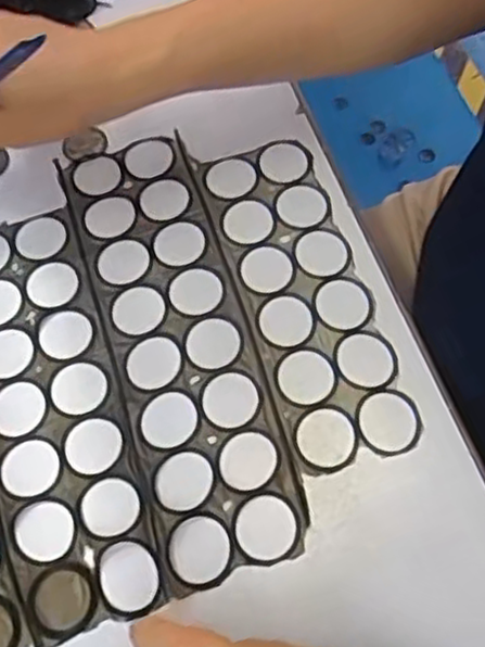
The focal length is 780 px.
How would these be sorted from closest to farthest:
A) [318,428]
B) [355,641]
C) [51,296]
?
[355,641] < [318,428] < [51,296]

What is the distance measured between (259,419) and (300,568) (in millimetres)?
73

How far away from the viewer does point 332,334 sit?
41.5cm

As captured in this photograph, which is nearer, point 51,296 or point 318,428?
point 318,428

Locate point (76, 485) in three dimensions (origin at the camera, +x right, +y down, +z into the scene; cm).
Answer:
(-8.2, 8.0, 39.0)

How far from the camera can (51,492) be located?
1.279ft

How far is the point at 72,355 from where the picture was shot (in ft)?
1.380

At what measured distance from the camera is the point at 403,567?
36.7 cm

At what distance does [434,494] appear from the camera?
0.379 m

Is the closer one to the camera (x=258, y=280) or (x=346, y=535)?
(x=346, y=535)

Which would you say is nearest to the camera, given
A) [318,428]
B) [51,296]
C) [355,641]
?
[355,641]

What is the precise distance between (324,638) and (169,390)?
0.139m

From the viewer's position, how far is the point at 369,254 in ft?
1.425

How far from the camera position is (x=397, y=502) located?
1.245 ft

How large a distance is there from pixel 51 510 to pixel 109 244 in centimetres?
15.1

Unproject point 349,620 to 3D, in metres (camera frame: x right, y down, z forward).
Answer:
(0.048, 0.132, 0.359)

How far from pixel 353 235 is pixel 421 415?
4.30 inches

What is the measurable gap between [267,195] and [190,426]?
0.473ft

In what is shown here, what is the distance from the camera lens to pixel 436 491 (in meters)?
0.380

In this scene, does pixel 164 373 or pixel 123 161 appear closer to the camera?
pixel 164 373

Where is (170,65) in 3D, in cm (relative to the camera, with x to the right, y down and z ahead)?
(-3.7, -13.3, 39.2)

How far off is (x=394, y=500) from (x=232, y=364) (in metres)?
0.106

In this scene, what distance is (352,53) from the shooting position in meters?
0.419
